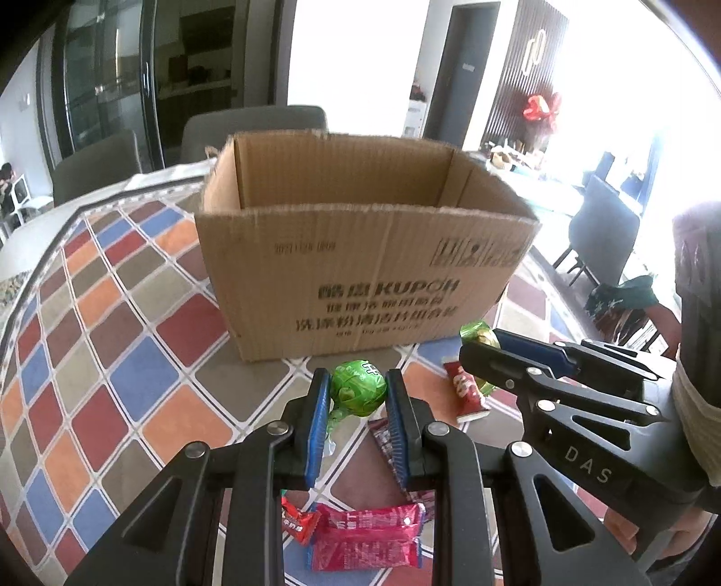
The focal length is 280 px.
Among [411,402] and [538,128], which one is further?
[538,128]

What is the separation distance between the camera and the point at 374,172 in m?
0.261

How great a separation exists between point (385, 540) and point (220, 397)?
173mm

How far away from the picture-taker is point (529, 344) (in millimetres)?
136

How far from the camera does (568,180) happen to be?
91.33 inches

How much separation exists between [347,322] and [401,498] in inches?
5.72

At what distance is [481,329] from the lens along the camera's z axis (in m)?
0.150

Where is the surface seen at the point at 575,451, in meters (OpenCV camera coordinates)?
(0.072, 0.048, 0.061)

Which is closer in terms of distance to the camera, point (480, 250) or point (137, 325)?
point (480, 250)

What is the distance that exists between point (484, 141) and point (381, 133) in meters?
1.466

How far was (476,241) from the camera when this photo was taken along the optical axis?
0.540ft

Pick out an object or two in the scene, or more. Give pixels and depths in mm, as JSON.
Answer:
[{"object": "green lollipop", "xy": [359, 392], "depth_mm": 107}, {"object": "red packet", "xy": [365, 536], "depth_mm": 140}, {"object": "open cardboard box", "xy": [360, 279], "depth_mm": 173}, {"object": "small red snack", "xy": [467, 392], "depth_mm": 219}]

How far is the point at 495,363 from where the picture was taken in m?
0.128

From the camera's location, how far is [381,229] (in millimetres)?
144

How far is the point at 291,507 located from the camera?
0.151 meters

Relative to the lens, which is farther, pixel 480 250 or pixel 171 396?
pixel 171 396

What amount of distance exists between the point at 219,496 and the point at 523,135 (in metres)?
3.048

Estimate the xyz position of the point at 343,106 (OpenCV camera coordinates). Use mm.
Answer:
(-66, -972, 1093)
